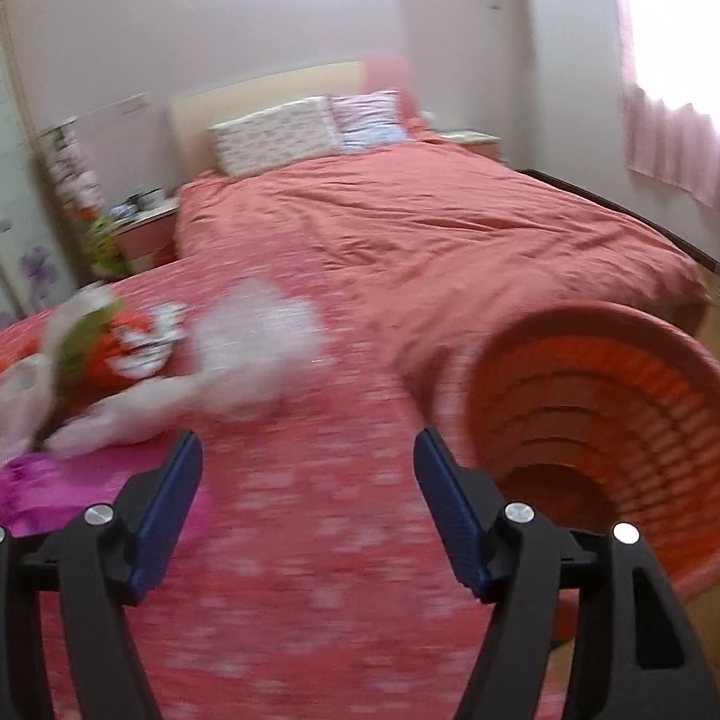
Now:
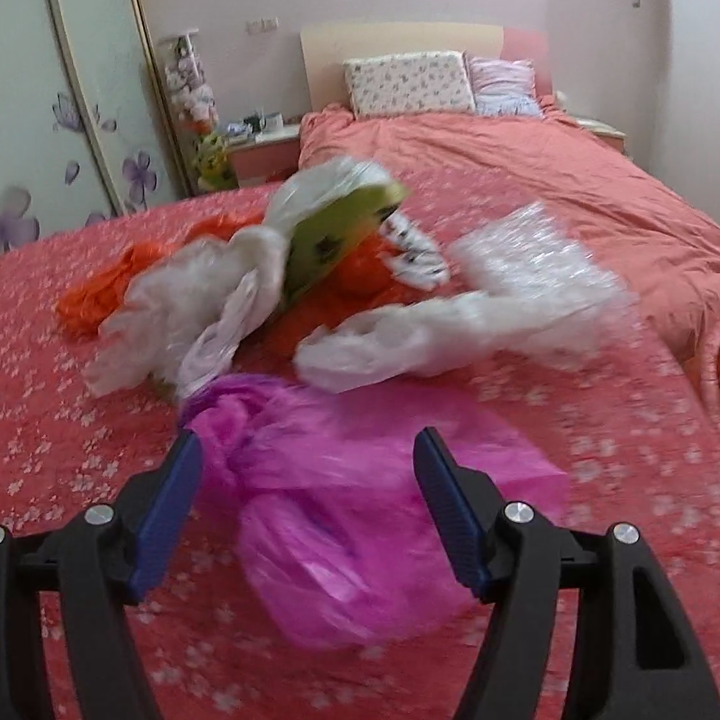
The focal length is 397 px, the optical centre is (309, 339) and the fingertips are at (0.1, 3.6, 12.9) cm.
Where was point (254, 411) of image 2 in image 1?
[19, 479]
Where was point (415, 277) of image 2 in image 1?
[135, 369]
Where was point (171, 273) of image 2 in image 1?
out of view
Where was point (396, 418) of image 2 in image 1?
[112, 474]
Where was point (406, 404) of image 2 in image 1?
[120, 464]
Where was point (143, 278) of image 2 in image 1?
out of view
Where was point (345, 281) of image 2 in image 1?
[93, 381]
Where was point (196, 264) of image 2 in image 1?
[7, 383]
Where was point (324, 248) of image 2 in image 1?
[72, 362]
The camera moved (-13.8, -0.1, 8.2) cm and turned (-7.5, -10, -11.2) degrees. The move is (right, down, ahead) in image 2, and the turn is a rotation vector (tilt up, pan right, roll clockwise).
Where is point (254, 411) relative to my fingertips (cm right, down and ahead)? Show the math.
Same point in image 1: (19, 479)
Lens distortion: too large to triangulate
Depth by eye ≈ 15.5 cm
Right of the camera = (x - centre x) × depth / focal length = (254 - 309) × 15.5 / 397 = -2.1 cm
Down from the camera = (y - centre y) × depth / focal length = (411 - 339) × 15.5 / 397 = 2.8 cm
Offset = (right, down, depth) - fingertips = (-2.1, 2.8, 15.5) - (0.1, 3.6, 12.9) = (-2.2, -0.8, 2.6) cm
Between the fingers? no
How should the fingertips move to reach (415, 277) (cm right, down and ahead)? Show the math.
Same point in image 1: (135, 369)
Lens distortion: too large to triangulate
Depth by eye ≈ 21.2 cm
Right of the camera ≈ 5.8 cm
Down from the camera ≈ -3.5 cm
Offset = (right, down, depth) - fingertips = (5.8, -3.5, 21.2) - (0.1, 3.6, 12.9) = (5.7, -7.1, 8.3) cm
Between the fingers? no
